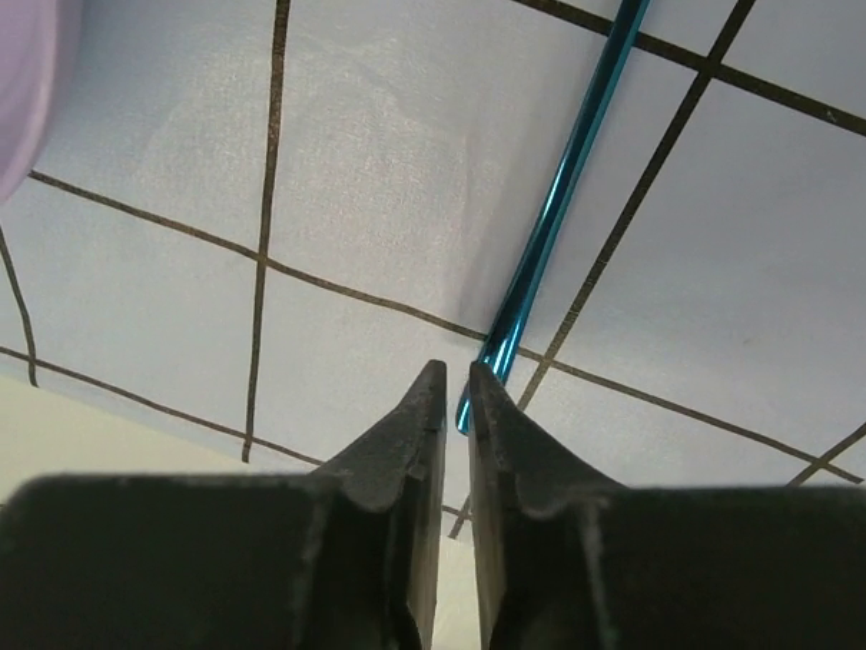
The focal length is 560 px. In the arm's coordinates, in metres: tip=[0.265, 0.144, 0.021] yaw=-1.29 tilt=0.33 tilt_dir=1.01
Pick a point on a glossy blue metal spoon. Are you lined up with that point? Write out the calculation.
Glossy blue metal spoon: at (501, 345)
Spot straight below the gripper: (463, 345)
Gap right in the image: about 0.010 m
Gap up in the image: about 0.003 m
Image right, in the arm's axes = (cos(yaw), sin(yaw)) = (cos(-1.29), sin(-1.29)) = (0.277, -0.961)
Image up, in the arm's axes = (-sin(yaw), cos(yaw)) = (0.961, 0.277)
Move = gap right * image right + gap up * image up = 0.010 * (0.277, -0.961) + 0.003 * (0.961, 0.277) = (0.006, -0.009) m
New position = tip + move = (0.265, 0.144) + (0.006, -0.009) = (0.271, 0.135) m
Distance to move = sqrt(0.006^2 + (-0.009)^2) = 0.011 m
Lined up (within 0.02 m)? 0.011 < 0.02, so yes
